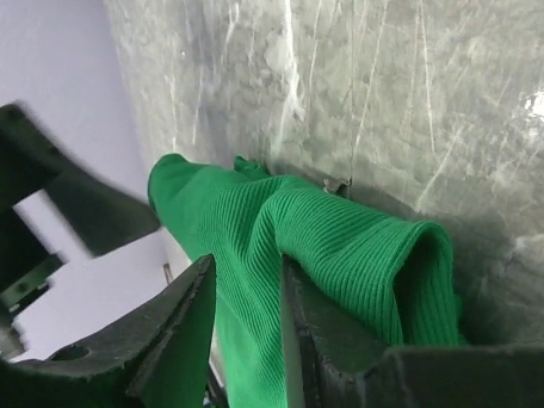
In camera coordinates, pixel x=288, y=280 has a depth of 11.9 cm.
Depth-wise, of pixel x=523, y=274 and pixel x=340, y=2, the nearer is pixel x=523, y=274.
For pixel x=455, y=70 versus pixel x=127, y=363, the deeper object is pixel x=455, y=70.
The z-distance from the camera to pixel x=517, y=18 is 8.1 cm.
Pixel x=543, y=115 appears at a camera distance of 8.1 cm.
Taking depth into account, pixel x=517, y=18 and pixel x=455, y=70 are 1.7 cm apart.
